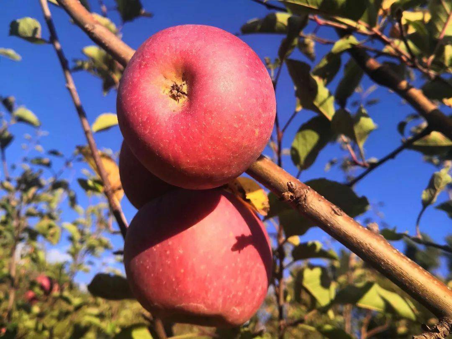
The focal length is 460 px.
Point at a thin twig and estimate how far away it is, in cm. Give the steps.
Location: (390, 155)
Endpoints: (347, 185), (428, 129)
Apparent size = √((428 − 347)² + (185 − 129)²) = 98 px
Physical size ≈ 7.1 cm
Distance from the camera = focal length × physical size ÷ apparent size = 460 × 7.1 ÷ 98 = 33.3 cm
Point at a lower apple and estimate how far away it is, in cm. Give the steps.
Location: (199, 258)
Endpoints: (128, 229), (266, 286)
Apparent size = √((266 − 128)² + (286 − 229)²) = 149 px
Physical size ≈ 8.2 cm
Distance from the camera = focal length × physical size ÷ apparent size = 460 × 8.2 ÷ 149 = 25.3 cm
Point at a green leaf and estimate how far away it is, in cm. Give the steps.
Location: (375, 299)
Endpoints: (338, 291), (413, 309)
Apparent size = √((413 − 338)² + (309 − 291)²) = 77 px
Physical size ≈ 5.8 cm
Distance from the camera = focal length × physical size ÷ apparent size = 460 × 5.8 ÷ 77 = 34.6 cm
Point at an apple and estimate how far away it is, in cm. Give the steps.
Location: (195, 106)
Endpoints: (176, 26), (215, 186)
Apparent size = √((215 − 176)² + (186 − 26)²) = 165 px
Physical size ≈ 7.9 cm
Distance from the camera = focal length × physical size ÷ apparent size = 460 × 7.9 ÷ 165 = 22.0 cm
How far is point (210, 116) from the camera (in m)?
0.214
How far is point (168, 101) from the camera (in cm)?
22.5
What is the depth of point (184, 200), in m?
0.254
